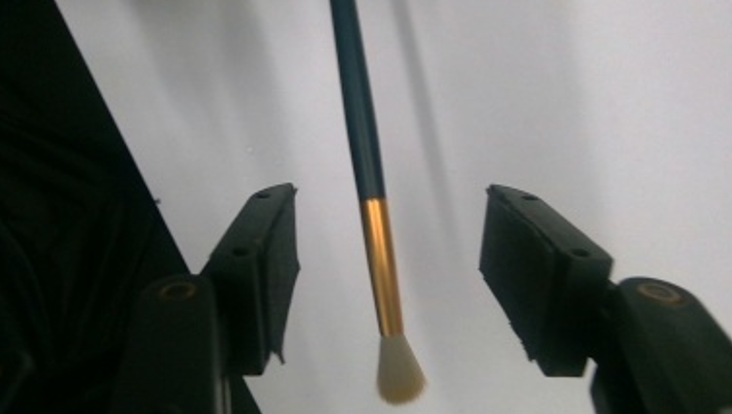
What's the length of the vector from the spot at pixel (x=709, y=280) to the spot at pixel (x=212, y=20)? In cm, please. Number only.
29.9
Roughly how far is the spot at pixel (x=84, y=292) from the spot at pixel (x=684, y=55) in the actual scene? In cm, please. Number only.
39.8
The spot at pixel (x=204, y=168) from the spot at pixel (x=480, y=80), distance? In cm, please. Number only.
14.3
